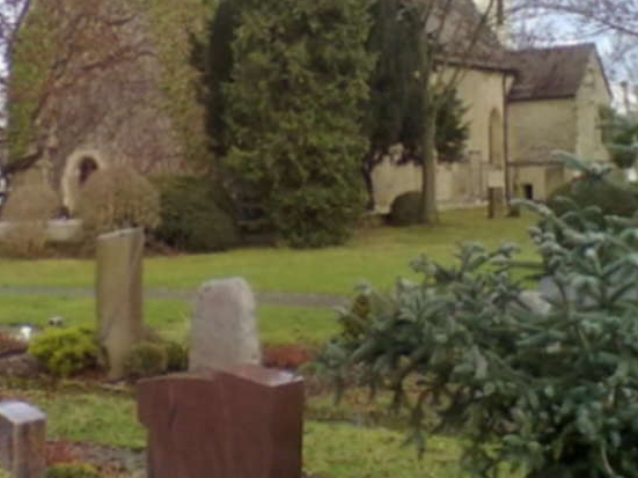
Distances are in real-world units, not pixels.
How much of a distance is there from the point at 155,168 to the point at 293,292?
16469mm

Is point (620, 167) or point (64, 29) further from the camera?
point (64, 29)

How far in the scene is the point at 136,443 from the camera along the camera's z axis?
27.4ft

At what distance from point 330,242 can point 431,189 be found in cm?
672

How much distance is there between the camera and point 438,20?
3621 cm

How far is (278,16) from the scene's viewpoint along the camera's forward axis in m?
28.1

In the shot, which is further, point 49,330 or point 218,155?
point 218,155

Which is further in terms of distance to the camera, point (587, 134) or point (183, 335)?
point (587, 134)

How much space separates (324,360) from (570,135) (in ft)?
146

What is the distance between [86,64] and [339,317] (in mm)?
18044

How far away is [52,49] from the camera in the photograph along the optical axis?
27323mm

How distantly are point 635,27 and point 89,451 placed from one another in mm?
15566

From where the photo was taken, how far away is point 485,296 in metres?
4.39

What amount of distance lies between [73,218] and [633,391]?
971 inches

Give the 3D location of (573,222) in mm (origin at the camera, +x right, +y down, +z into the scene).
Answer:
(925, -62, 4663)

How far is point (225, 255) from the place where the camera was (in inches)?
991

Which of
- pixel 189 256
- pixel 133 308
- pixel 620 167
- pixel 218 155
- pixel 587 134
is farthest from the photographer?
pixel 587 134

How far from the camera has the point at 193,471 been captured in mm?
4741

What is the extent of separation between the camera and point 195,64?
3157 cm

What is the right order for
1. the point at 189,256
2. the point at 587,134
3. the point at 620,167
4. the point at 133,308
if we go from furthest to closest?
the point at 587,134 → the point at 189,256 → the point at 133,308 → the point at 620,167

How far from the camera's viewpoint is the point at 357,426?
9.19 metres

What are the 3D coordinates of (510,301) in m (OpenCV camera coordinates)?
(0.66, 0.21, 4.41)

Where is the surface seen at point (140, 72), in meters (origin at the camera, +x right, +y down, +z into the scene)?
(-4.94, -4.63, 34.24)
